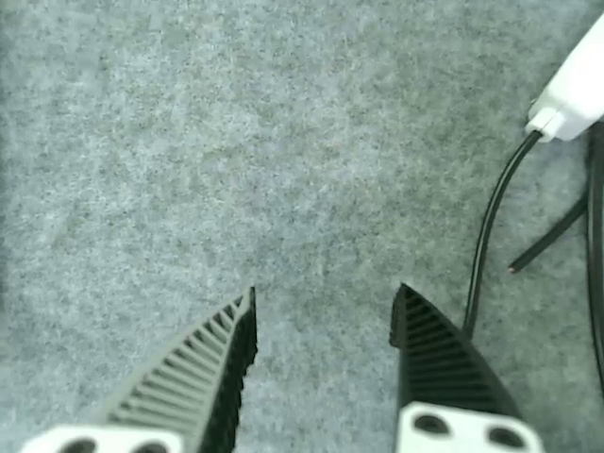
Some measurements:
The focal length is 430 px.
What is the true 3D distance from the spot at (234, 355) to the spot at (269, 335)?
approx 5.1 cm
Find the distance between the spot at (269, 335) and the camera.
I'd say 14.6 cm.
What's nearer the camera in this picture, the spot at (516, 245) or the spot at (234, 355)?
The spot at (234, 355) is closer.
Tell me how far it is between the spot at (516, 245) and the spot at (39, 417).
Close to 17.3 cm.
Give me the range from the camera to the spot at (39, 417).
Its depth is about 14.6 cm.
